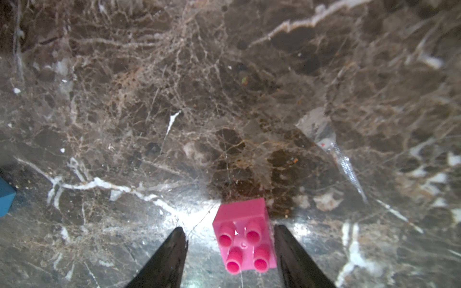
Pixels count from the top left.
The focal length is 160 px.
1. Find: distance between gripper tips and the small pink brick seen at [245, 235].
0.9 cm.
